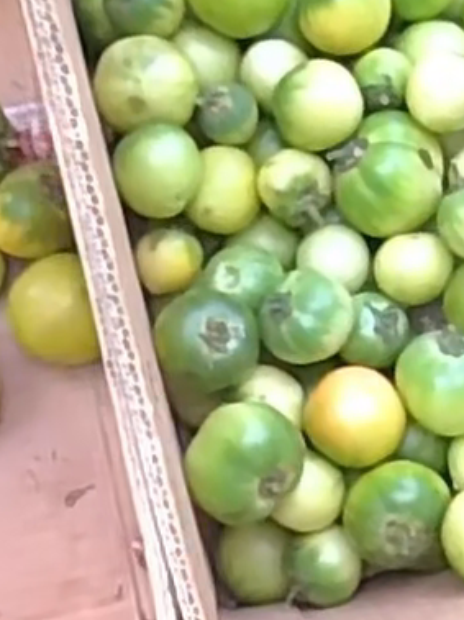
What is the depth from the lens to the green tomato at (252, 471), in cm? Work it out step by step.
Opposite edges: (244, 401), (244, 526)
Physical size parallel to the image plane ≈ 4.8 cm
Size in the image = 526 − 401 = 125 px
Focal length ≈ 1090 px
Depth = focal length × physical size ÷ size in the image = 1090 × 4.8 ÷ 125 = 41.9 cm
